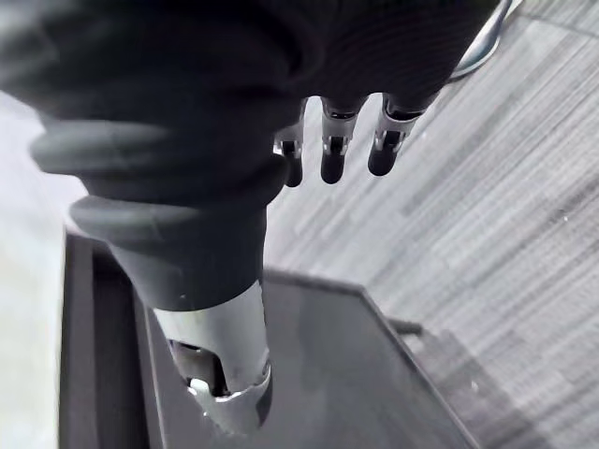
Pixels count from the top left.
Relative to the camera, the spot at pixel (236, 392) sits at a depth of 7.5 cm.
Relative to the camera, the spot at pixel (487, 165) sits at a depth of 66.5 cm.
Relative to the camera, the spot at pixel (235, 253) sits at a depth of 6.0 cm.
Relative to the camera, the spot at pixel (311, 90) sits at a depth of 6.1 cm.
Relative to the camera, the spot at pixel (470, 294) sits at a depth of 63.4 cm.
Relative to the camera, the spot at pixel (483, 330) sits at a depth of 60.2 cm.
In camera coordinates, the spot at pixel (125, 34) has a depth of 3.4 cm.
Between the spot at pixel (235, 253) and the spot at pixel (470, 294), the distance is 71.9 cm.
